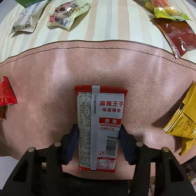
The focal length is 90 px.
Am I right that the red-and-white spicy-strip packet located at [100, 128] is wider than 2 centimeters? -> yes
